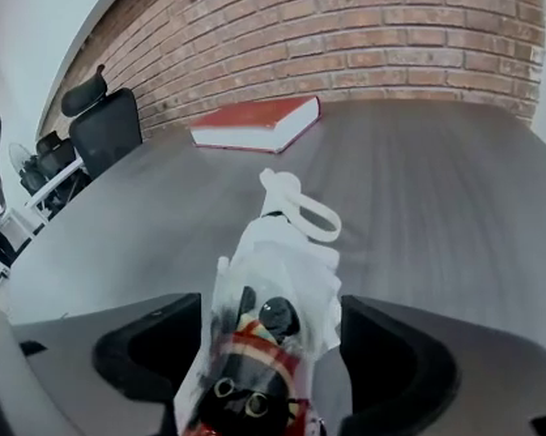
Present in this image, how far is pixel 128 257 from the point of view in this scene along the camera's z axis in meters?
0.24

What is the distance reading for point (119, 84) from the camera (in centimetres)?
83.2

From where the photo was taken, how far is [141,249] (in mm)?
244

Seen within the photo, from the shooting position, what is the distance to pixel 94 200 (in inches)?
17.05

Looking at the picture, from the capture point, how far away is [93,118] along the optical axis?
2.356 ft

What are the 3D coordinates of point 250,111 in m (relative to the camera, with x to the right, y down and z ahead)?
(-0.051, -0.237, 0.401)

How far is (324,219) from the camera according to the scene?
20.2cm

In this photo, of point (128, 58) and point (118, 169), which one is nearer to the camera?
point (118, 169)

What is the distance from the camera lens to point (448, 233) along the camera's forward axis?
0.490 feet

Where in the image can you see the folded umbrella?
(263, 299)

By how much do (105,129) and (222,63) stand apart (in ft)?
2.28

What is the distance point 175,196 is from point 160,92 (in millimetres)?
865

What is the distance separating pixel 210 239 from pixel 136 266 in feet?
0.36

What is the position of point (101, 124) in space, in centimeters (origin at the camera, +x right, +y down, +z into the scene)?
(-87.4, -45.7, 73.9)

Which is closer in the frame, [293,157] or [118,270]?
[118,270]

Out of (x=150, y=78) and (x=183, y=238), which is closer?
(x=183, y=238)

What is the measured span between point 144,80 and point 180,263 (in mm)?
1098

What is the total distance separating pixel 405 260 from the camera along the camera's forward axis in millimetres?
149
